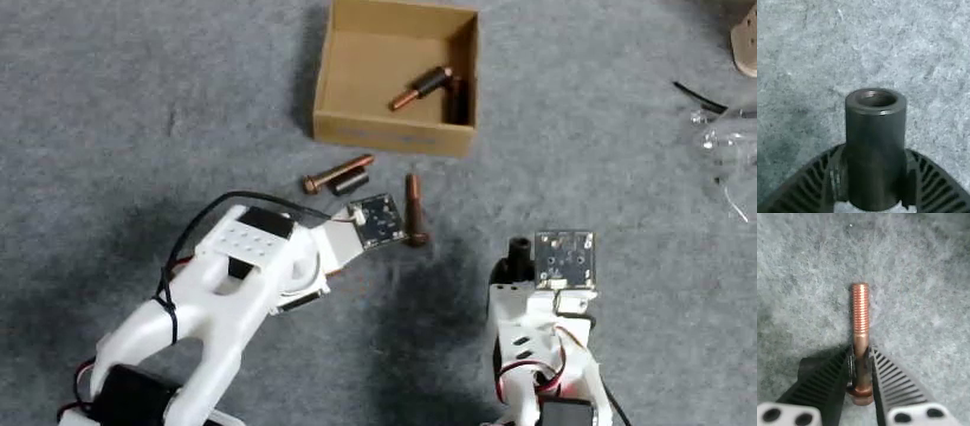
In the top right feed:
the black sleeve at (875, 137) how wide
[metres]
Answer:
About 0.019m.
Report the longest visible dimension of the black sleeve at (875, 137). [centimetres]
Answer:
About 4.1cm.
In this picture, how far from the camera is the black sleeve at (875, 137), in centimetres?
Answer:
About 11.2cm.
